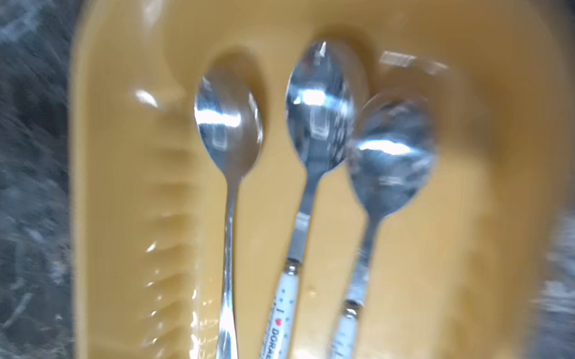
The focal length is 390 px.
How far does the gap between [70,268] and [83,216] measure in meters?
0.12

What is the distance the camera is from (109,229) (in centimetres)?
16.4

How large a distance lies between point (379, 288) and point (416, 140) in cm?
6.8

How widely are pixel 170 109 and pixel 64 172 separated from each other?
0.11 meters

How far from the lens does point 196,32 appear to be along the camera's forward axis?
0.17m

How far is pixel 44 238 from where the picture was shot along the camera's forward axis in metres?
0.26

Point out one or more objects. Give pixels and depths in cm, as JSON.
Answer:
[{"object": "all-metal spoon", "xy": [228, 248], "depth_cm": 20.1}, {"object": "yellow storage box", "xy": [491, 248], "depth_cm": 15.0}]

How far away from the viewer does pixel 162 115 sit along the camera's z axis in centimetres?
18.0

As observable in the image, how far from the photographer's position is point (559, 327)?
0.504 ft

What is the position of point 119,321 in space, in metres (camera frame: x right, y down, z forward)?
(-0.076, 0.061, 0.176)

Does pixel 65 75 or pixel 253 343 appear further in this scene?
pixel 65 75

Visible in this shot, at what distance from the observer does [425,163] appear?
0.15 metres

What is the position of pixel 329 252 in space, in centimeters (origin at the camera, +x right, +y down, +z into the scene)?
(2.1, 3.4, 18.5)

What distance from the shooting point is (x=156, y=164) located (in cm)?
18.2

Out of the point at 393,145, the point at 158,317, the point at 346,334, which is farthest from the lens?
the point at 158,317

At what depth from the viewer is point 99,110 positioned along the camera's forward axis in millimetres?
154

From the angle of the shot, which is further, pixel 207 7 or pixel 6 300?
pixel 6 300
